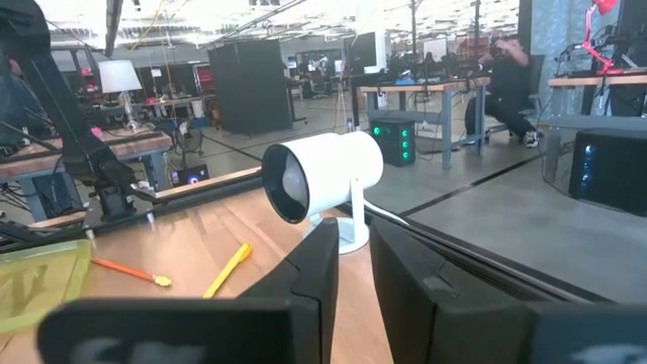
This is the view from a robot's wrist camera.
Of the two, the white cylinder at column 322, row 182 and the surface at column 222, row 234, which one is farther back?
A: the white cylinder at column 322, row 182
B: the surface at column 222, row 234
B: the surface at column 222, row 234

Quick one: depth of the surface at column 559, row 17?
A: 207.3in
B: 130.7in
B: 130.7in

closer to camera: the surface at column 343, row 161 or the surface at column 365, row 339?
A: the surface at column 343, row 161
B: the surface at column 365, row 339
B: the surface at column 365, row 339

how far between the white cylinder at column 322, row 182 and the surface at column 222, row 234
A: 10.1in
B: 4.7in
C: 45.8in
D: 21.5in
A: 10.1in

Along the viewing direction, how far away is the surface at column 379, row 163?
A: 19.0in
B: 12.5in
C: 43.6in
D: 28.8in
A: 19.0in

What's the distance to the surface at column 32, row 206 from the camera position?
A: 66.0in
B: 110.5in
A: 66.0in

